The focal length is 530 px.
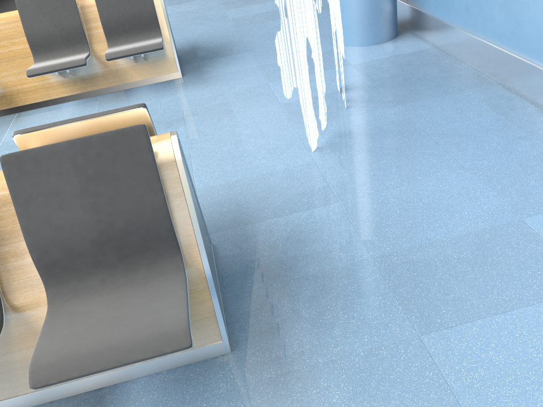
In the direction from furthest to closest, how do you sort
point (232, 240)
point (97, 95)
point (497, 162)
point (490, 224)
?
point (97, 95)
point (497, 162)
point (232, 240)
point (490, 224)

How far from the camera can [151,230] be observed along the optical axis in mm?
1873

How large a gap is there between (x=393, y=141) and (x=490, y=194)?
0.78m

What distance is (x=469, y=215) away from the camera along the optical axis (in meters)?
2.55

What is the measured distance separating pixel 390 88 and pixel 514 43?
882 millimetres

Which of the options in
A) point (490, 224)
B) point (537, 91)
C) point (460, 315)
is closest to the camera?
point (460, 315)

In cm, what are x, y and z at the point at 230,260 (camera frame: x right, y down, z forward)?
(-19, 27, 255)

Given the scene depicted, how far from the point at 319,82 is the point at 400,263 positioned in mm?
1396

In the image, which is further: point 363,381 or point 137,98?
point 137,98

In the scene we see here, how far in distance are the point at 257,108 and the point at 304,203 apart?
1429 mm

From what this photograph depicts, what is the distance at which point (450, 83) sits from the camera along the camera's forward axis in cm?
388

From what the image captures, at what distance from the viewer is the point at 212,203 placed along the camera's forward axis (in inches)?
118

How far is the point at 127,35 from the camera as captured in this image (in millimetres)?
4760

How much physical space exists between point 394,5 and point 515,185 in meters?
2.71

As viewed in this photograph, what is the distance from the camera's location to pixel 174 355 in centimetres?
204

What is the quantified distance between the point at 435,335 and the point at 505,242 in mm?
647

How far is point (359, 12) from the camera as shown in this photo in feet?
15.5

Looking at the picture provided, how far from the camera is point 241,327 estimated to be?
2.18m

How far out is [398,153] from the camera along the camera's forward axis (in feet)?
10.3

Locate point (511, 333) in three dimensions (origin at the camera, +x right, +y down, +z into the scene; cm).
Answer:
(88, 48, 194)

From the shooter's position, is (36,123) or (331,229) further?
(36,123)

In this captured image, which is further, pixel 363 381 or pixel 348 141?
pixel 348 141

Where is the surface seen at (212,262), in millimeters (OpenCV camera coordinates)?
(-266, 265, 2393)
